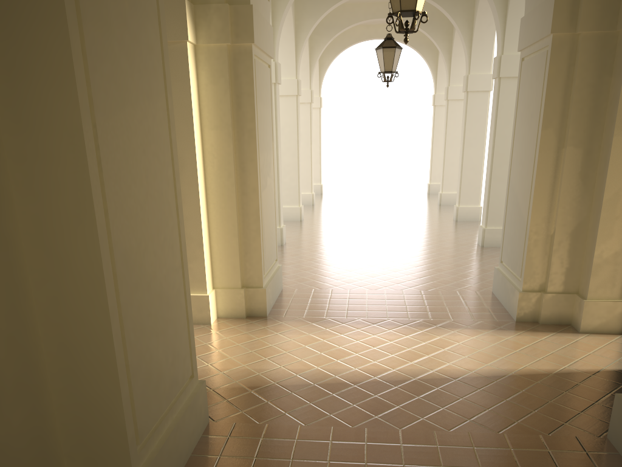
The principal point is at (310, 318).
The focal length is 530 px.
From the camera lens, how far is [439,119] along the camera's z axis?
22.1 meters

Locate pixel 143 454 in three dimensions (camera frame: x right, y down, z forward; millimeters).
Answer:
(-1126, 911, 3565)

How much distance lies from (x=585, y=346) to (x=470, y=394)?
214cm

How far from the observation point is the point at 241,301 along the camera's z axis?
25.0 ft

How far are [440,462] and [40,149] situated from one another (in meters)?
3.51

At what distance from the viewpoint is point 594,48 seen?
6189mm

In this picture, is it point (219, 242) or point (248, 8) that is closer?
point (248, 8)

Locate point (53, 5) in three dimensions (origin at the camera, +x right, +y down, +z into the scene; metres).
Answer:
(-1.24, -1.50, 2.56)

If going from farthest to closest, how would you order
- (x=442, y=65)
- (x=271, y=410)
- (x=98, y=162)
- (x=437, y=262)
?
(x=442, y=65), (x=437, y=262), (x=271, y=410), (x=98, y=162)

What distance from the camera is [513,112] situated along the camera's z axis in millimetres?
11290

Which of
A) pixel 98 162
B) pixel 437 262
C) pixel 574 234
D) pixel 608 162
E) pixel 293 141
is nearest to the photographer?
pixel 98 162

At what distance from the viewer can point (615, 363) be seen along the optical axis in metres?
6.02

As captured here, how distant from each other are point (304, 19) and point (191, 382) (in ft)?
43.7

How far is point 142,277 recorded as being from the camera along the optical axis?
3499 mm

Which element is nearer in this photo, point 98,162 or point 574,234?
point 98,162

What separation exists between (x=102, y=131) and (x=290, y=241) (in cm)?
1037

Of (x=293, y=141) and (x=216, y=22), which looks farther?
(x=293, y=141)

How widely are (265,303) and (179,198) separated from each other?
142 inches

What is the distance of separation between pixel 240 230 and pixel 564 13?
15.5 ft

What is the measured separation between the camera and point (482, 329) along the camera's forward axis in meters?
7.12

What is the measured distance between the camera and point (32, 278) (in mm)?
3037

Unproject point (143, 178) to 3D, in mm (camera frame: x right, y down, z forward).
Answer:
(-1097, -917, 3488)

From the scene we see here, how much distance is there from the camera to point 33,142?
278cm
